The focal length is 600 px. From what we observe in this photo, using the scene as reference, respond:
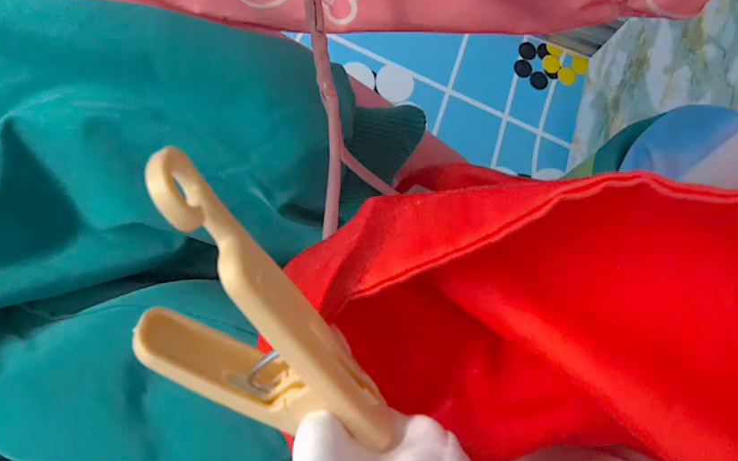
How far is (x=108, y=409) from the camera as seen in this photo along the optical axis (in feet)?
0.674

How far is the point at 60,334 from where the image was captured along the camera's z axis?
20.9cm

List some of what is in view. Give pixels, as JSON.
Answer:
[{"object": "tan clothespin", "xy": [276, 325]}]

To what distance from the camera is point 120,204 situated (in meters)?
0.207

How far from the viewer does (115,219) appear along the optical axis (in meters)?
0.208

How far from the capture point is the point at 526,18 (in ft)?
0.679

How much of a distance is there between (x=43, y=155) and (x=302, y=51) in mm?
101

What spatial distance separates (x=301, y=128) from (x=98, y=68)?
7.4 cm

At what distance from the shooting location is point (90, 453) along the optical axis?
0.678ft

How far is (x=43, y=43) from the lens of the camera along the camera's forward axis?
0.202m

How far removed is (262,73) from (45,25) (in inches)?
2.99

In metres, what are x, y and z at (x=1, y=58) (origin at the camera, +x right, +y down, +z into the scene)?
(-0.130, -0.056, 0.203)

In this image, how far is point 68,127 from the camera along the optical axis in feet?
0.662

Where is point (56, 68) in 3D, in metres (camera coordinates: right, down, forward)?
(-0.111, -0.053, 0.205)
